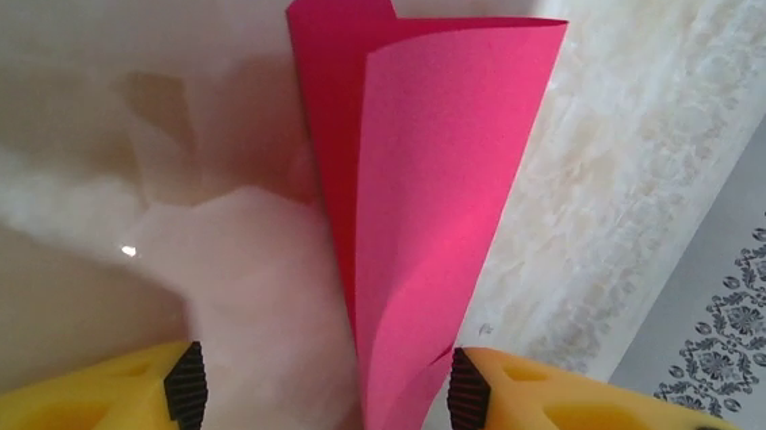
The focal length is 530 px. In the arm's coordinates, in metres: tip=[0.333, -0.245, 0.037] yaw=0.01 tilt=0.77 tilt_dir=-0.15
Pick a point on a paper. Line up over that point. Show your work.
Paper: at (421, 104)
Spot straight below the gripper: (254, 304)
Error right in the picture ~ 0.034 m
Error up in the picture ~ 0.037 m
Picture right, in the arm's axes = (cos(yaw), sin(yaw)) = (cos(0.01), sin(0.01)) = (1.000, 0.010)
Picture up, in the arm's axes = (-sin(yaw), cos(yaw)) = (-0.010, 1.000)
Move = error right * picture right + error up * picture up = 0.034 * (1.000, 0.010) + 0.037 * (-0.010, 1.000) = (0.034, 0.037) m
Target = tip + move = (0.333, -0.245) + (0.034, 0.037) = (0.367, -0.208) m
Distance to move = sqrt(0.034**2 + 0.037**2) = 0.050 m
Lined up before the move (within 0.02 m)? 0.050 >= 0.02, so no
